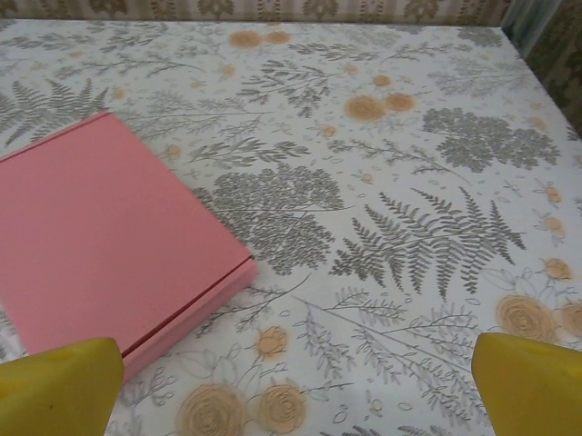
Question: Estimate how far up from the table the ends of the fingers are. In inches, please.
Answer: 5.5

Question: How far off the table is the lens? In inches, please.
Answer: 9.3

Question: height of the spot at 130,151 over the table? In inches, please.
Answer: 1.1

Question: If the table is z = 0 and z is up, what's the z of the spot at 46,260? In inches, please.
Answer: 1.1

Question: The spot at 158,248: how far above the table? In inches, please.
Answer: 1.1

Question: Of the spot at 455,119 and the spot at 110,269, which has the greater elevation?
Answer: spot at 110,269

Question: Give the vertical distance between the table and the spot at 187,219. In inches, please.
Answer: 1.1

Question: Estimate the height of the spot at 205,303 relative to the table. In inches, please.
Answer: 0.9

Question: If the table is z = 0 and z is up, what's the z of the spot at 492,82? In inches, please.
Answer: 0.0

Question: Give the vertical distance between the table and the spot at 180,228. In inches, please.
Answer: 1.1

